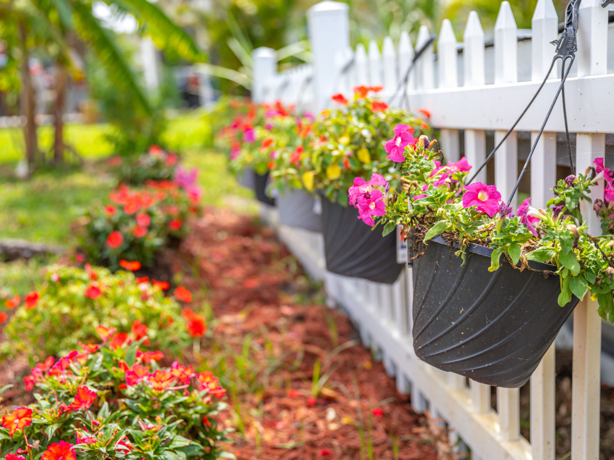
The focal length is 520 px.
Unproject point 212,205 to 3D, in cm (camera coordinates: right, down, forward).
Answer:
(-97, -25, 537)

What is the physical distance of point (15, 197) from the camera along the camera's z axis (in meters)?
5.87

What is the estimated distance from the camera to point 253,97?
4831 millimetres

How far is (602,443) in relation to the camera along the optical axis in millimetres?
1842

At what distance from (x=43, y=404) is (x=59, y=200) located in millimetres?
4768

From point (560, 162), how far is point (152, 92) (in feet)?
32.1

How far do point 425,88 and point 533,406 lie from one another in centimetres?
110

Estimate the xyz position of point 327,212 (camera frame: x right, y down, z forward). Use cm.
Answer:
(7, -6, 185)

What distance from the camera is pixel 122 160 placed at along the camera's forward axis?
16.9 ft

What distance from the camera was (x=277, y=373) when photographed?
2538 mm

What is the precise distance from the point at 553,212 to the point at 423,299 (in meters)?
0.34

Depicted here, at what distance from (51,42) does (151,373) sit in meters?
6.86

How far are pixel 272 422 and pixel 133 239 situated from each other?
1.47 metres

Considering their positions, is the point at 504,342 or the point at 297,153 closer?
the point at 504,342

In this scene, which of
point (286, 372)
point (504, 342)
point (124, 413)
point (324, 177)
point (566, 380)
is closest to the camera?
point (504, 342)

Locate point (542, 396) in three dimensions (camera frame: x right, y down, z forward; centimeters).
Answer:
(65, 46, 143)

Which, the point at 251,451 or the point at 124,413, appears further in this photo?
the point at 251,451

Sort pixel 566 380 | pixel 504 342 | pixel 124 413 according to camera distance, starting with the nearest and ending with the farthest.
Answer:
pixel 504 342
pixel 124 413
pixel 566 380

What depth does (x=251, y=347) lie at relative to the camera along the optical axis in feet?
9.03

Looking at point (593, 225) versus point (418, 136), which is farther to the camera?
point (418, 136)

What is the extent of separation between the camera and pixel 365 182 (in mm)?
1246

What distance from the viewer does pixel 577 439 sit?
1324 mm

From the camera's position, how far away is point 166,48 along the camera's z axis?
6295 millimetres
